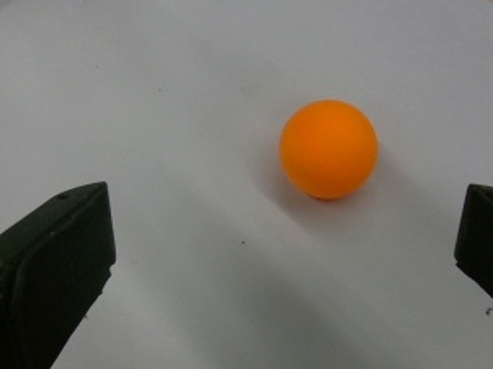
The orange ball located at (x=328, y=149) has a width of 3.8cm.
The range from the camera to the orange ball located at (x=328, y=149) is 13.0cm.
